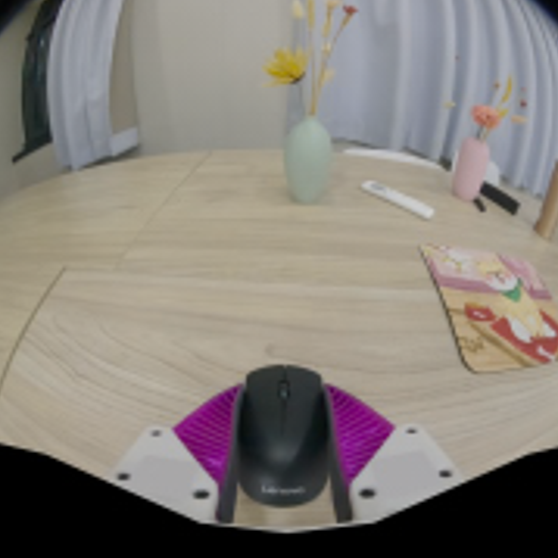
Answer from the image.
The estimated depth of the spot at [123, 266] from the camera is 30.8 centimeters.
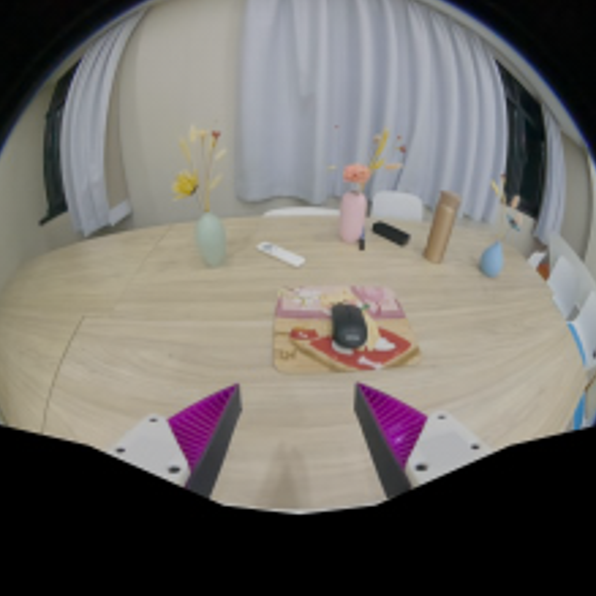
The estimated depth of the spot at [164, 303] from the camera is 45.8 centimeters.
